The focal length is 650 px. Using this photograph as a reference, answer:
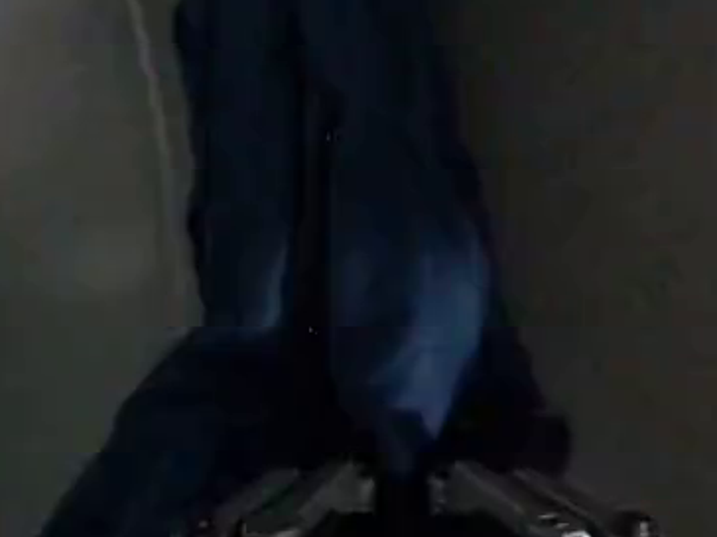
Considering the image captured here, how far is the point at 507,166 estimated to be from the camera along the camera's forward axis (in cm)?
18.9

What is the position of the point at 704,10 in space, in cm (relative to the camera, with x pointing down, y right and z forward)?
(-6.7, 9.0, 16.7)

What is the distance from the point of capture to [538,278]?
190 millimetres

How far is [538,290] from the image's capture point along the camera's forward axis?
190 millimetres

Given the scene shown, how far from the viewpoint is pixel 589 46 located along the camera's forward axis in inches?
6.99

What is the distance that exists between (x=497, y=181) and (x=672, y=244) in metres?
0.05

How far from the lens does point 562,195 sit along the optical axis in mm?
185

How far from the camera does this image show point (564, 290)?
18.7cm

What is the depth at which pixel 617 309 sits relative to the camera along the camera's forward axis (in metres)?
0.18

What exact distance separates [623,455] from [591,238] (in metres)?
0.06

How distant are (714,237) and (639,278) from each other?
0.02m

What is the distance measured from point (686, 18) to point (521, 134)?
5.1cm

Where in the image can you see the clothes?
[387, 262]

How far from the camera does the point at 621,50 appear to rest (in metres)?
0.17

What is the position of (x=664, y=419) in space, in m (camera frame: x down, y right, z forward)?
(0.042, 0.084, 0.179)
